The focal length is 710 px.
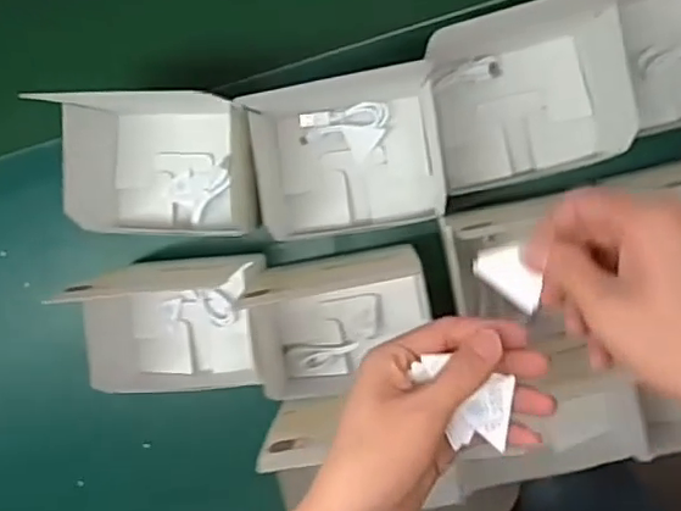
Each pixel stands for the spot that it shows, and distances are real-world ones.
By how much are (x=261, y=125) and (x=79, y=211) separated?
0.188 m

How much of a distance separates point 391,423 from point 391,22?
2.103ft

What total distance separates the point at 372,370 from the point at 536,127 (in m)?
0.350

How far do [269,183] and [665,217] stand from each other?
408mm

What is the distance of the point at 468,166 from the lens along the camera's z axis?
0.669m

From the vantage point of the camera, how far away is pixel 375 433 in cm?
38.4

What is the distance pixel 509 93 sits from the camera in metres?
0.665

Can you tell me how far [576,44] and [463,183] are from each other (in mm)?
157

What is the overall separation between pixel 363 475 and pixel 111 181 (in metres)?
0.429

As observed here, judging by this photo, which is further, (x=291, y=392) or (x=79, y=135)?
(x=291, y=392)

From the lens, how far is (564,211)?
1.297 ft

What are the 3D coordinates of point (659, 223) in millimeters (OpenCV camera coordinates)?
(149, -15, 348)

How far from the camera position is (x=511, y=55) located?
66.5 cm

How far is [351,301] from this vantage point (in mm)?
692

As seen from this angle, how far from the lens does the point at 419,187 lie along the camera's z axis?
2.237ft

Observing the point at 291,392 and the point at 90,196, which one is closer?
the point at 90,196

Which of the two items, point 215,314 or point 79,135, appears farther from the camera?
point 215,314

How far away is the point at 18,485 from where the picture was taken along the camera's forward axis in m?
0.942

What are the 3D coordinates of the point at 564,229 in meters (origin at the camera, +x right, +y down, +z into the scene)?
(0.121, -0.014, 0.399)

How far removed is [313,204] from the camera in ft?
2.256

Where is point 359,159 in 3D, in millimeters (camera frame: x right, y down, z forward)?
(17, -90, 675)
